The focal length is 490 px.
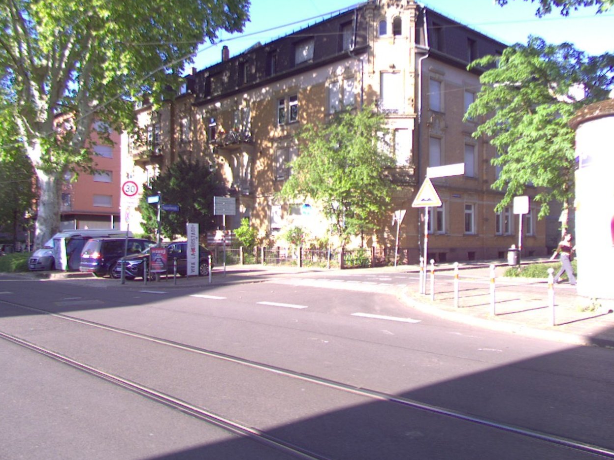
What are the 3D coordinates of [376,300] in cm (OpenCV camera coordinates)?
(181, 177, 1269)

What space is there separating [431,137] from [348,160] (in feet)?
23.2

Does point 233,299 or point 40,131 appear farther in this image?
point 40,131

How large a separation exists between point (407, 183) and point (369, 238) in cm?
363

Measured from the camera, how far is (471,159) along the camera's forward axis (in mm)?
30620

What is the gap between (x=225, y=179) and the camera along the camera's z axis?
36354 millimetres

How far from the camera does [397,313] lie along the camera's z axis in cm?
1016

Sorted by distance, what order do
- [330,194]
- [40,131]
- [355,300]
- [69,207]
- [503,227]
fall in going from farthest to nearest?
1. [69,207]
2. [503,227]
3. [40,131]
4. [330,194]
5. [355,300]

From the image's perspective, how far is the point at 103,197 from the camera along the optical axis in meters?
57.9

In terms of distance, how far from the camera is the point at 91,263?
69.8 feet

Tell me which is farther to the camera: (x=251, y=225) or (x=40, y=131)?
(x=251, y=225)

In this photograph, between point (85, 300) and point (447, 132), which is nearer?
point (85, 300)

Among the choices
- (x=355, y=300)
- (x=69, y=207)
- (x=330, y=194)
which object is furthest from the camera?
(x=69, y=207)

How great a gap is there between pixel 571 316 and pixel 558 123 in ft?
40.3

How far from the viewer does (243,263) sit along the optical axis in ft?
96.2

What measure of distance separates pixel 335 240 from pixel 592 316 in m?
20.1

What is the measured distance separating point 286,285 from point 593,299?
9.95m

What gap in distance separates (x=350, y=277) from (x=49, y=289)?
11.3 metres

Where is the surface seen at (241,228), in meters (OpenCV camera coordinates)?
(-4.65, -0.14, 35.08)

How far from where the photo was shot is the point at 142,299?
45.6ft

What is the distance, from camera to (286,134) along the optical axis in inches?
1258

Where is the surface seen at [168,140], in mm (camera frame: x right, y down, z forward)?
(-11510, -7257, 41491)

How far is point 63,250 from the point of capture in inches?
912
